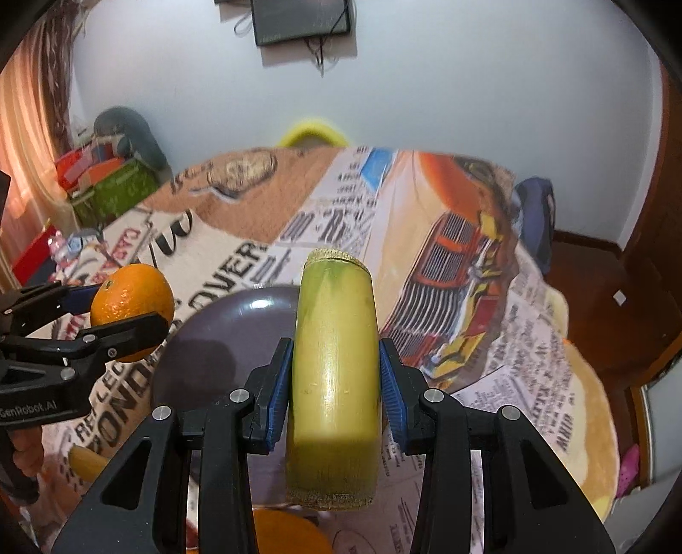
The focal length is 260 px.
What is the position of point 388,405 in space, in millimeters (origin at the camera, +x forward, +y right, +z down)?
(88, 20, 45)

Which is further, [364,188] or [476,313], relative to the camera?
[364,188]

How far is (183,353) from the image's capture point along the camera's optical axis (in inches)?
7.79

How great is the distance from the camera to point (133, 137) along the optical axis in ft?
3.145

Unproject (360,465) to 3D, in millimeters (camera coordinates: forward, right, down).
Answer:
(76, 10, 64)

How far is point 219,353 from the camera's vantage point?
8.11 inches

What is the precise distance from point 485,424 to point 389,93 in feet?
3.857

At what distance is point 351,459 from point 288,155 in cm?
49.8

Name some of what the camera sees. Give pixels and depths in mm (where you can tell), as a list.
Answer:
- plate (204, 353): 203 mm
- yellow-green cane stalk (335, 375): 91 mm
- dark screen (300, 18)

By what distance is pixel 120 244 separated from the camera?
1.077 feet

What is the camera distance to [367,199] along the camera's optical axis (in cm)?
34.2

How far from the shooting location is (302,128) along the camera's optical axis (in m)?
1.026

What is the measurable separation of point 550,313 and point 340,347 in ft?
0.862

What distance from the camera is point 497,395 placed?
0.160 metres

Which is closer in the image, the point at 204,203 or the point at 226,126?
the point at 204,203

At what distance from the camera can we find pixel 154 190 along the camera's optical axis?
1.273 meters

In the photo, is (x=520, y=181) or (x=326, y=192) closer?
(x=326, y=192)

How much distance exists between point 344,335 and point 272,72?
4.054 feet
